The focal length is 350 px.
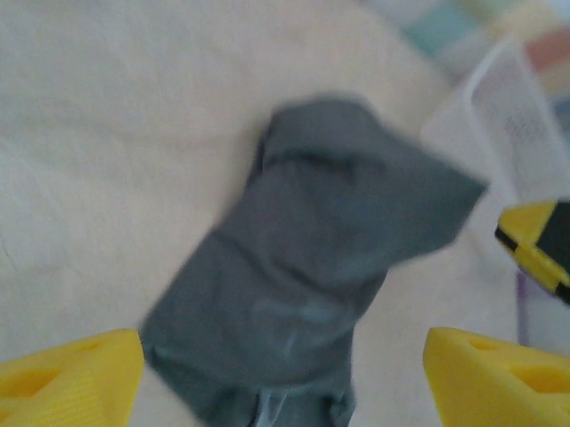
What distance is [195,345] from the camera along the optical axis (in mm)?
302

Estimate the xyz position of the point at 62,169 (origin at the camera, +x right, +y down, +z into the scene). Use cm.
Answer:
(-17.0, -3.5, 27.1)

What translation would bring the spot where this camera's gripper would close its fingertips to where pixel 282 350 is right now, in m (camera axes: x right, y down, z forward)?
(0.002, 0.093, 0.236)

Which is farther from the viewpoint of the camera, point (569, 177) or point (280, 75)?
point (569, 177)

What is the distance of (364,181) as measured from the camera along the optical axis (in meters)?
0.310

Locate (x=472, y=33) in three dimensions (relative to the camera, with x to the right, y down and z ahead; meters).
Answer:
(0.318, -0.300, 0.571)

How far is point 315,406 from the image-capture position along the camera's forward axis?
35.8 cm

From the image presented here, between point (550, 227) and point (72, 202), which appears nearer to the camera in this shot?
point (550, 227)

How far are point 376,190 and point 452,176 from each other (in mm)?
63

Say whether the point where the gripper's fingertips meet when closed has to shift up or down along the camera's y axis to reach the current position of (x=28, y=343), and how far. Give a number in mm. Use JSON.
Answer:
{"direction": "down", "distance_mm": 56}

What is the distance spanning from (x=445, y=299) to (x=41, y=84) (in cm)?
56.6

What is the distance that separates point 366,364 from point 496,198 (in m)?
0.303

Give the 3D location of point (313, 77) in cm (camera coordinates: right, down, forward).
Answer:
(4.2, -17.5, 44.4)

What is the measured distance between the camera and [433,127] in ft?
1.703

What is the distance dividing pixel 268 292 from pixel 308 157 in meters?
0.133

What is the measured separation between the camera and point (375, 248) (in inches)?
13.16

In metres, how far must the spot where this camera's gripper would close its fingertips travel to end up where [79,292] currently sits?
0.232

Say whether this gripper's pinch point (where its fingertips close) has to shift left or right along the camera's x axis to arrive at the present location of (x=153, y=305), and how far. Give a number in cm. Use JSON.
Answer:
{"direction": "left", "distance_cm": 10.8}

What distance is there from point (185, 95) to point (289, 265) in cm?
19.4

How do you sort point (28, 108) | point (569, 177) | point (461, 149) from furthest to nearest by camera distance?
point (569, 177) > point (461, 149) > point (28, 108)

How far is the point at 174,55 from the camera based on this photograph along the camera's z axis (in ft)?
1.116

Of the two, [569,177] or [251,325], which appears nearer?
[251,325]

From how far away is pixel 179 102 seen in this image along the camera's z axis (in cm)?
33.6

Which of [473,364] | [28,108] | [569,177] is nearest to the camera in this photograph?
[473,364]

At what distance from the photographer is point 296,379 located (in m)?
0.340

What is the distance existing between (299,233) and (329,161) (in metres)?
0.073

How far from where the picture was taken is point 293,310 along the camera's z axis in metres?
0.335
